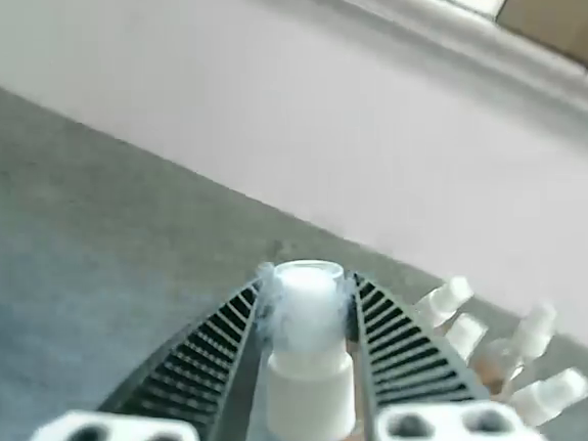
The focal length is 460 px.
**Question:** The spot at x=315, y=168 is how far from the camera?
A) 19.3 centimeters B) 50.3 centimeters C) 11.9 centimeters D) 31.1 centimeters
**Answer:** B

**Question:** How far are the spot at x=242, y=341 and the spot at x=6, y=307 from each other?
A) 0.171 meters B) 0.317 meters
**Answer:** B

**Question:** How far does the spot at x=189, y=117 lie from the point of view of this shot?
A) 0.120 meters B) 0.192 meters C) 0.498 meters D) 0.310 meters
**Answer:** C

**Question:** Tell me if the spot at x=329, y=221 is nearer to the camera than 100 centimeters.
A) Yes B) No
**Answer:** A

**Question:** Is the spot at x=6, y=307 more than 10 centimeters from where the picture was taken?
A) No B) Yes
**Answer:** B

